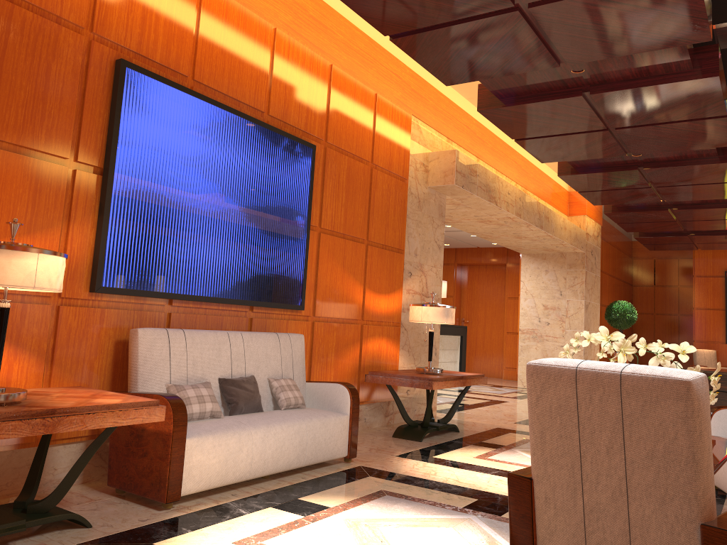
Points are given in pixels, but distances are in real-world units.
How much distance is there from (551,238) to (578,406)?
369 inches

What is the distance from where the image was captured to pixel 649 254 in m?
18.3

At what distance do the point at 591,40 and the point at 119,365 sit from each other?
4.07 m

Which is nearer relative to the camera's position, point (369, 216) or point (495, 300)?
point (369, 216)

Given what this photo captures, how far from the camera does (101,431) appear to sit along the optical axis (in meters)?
3.79

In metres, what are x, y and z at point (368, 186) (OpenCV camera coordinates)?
(0.05, -0.61, 6.37)

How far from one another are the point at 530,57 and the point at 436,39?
0.83m

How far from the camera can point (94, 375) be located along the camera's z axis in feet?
12.3

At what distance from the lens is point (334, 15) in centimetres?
596

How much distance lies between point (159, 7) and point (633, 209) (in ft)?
30.0

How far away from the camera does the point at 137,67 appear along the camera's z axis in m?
3.99

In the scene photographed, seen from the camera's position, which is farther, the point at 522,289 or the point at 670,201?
the point at 522,289

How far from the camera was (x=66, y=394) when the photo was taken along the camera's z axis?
10.2ft

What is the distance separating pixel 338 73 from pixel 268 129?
1.27m

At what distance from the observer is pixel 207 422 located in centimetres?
377

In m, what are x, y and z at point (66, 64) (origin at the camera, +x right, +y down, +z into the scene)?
(-1.72, -1.06, 3.65)

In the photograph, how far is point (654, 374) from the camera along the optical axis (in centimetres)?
175

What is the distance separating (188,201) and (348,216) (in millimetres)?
2021

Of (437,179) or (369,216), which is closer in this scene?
(369,216)

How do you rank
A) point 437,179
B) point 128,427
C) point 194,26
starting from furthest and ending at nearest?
1. point 437,179
2. point 194,26
3. point 128,427

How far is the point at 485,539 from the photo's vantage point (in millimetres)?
3168

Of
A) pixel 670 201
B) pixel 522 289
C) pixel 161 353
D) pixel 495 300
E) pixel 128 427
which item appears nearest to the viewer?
pixel 128 427

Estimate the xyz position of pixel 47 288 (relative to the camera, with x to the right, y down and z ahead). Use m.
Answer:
(-1.36, 0.18, 2.70)
